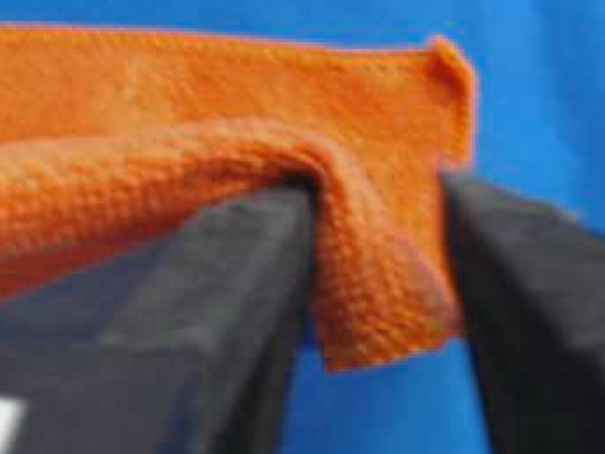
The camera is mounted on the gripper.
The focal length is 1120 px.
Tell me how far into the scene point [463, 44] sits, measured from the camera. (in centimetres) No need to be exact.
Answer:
26
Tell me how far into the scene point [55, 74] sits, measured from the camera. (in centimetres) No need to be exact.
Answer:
24
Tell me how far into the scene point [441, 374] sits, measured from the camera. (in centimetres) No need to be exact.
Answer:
23
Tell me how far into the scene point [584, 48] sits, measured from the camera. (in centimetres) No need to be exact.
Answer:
26
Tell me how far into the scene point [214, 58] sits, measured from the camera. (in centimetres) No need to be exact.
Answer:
24
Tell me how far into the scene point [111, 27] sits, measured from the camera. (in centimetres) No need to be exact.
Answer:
26
